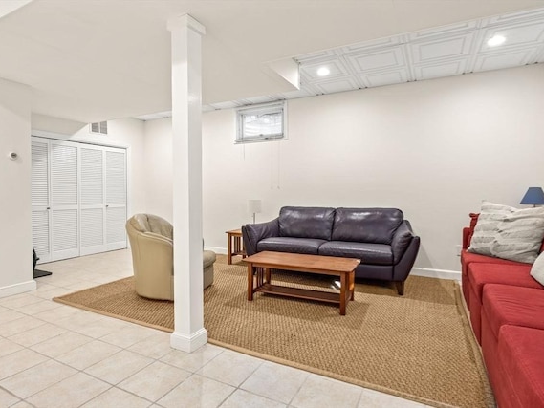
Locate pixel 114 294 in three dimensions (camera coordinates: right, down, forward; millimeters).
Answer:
(-1812, 1043, 3615)

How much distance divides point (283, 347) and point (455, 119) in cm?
378

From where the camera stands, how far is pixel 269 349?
7.82 feet

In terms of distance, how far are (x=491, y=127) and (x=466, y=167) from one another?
58 cm

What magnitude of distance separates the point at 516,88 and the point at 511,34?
1.06 m

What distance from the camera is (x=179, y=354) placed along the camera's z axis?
7.59 feet

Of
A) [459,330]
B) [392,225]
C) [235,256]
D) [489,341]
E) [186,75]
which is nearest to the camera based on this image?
[489,341]

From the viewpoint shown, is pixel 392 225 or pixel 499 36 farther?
pixel 392 225

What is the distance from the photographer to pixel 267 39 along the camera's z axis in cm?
266

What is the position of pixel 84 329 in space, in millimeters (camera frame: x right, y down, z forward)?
(-1630, 1089, 2734)

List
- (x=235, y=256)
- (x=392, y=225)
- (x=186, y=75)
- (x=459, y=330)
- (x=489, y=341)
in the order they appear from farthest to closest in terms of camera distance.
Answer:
(x=235, y=256) > (x=392, y=225) > (x=459, y=330) > (x=186, y=75) > (x=489, y=341)

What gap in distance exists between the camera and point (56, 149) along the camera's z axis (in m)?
5.32

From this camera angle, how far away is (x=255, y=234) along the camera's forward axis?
4541 millimetres

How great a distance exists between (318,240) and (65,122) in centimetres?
474

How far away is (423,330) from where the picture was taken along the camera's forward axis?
2.72 metres

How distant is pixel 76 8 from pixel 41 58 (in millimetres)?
1200

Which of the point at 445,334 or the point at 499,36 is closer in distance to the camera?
the point at 445,334

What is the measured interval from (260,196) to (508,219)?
3645 millimetres

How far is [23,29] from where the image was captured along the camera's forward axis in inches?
97.5

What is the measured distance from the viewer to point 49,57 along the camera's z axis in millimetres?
3012

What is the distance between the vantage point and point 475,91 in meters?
4.19

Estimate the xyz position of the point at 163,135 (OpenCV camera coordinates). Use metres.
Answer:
(-2.31, -1.46, 6.69)

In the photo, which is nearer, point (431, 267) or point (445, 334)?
point (445, 334)
